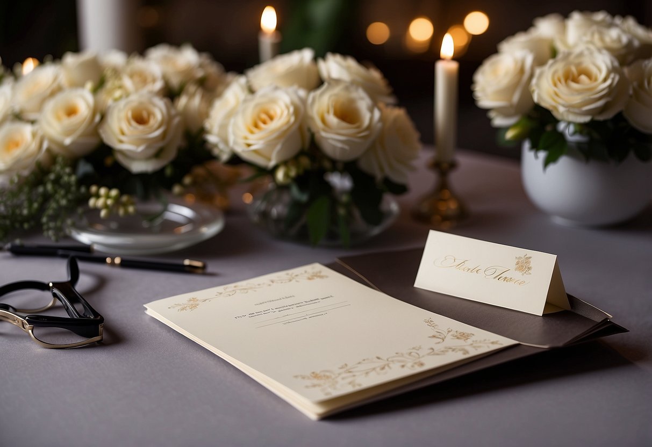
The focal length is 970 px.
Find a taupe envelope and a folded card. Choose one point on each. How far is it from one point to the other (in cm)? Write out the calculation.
Taupe envelope: at (477, 312), depth ≈ 58.8 cm
Folded card: at (492, 274), depth ≈ 59.8 cm
Gap across the image ≈ 2.5 cm
Depth gap = 59.8 - 58.8 = 1.0 cm
Total distance = √(gap across the image² + depth gap²) = √(2.5² + 1.0²) = 2.7 cm
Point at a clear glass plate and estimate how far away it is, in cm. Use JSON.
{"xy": [150, 229], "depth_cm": 75.2}
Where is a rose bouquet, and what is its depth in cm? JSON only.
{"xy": [316, 144], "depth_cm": 71.1}
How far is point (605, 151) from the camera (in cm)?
71.1
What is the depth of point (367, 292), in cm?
61.6
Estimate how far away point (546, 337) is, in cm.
55.1
